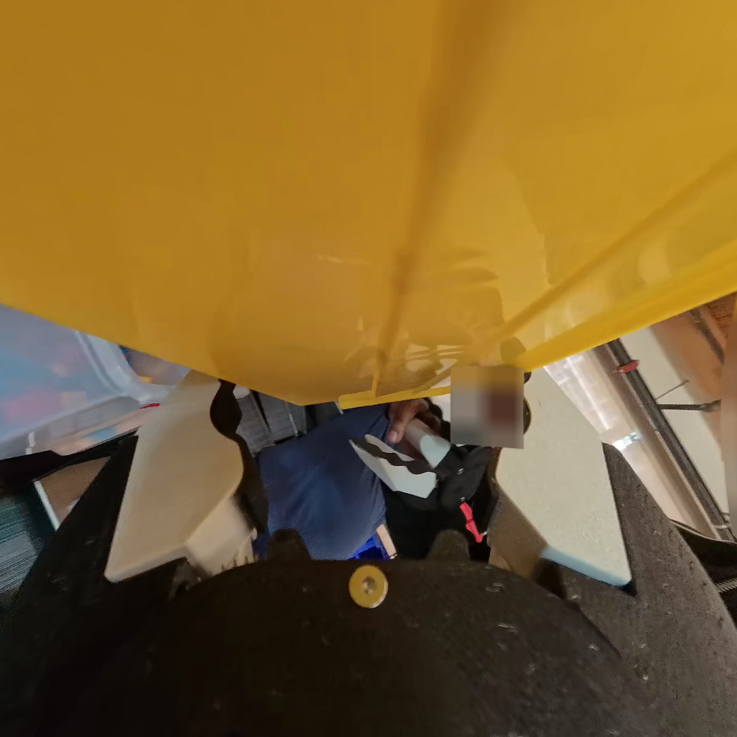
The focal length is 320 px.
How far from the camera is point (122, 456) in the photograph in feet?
0.25

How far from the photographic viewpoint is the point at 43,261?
0.03m

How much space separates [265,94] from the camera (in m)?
0.02

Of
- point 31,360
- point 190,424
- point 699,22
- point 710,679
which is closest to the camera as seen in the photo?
point 699,22

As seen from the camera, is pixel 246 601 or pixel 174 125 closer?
pixel 174 125

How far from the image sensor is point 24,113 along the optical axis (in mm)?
19

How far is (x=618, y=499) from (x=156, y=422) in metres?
0.11

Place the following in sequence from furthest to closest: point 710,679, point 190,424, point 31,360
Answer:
1. point 31,360
2. point 190,424
3. point 710,679

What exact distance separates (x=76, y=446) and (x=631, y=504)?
0.72m

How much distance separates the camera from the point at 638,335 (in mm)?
1936

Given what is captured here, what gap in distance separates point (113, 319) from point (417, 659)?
8.5 cm

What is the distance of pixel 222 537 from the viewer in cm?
6.3

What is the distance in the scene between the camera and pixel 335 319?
0.05 meters

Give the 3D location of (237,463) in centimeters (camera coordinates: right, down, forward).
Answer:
(-3.1, 2.2, 7.5)

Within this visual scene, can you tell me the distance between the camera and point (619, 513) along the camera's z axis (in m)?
0.06

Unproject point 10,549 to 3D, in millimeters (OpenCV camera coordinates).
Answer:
(-1210, 614, 1100)

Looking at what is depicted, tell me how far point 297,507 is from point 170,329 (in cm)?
79.2

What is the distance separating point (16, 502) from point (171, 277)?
1.75 m

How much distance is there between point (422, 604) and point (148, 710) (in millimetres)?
37

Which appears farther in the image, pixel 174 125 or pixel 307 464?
pixel 307 464

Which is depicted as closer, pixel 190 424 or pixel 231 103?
pixel 231 103

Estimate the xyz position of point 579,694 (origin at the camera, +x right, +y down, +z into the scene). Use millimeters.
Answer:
(27, 41, 40)

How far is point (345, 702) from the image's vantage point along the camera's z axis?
3.9 centimetres
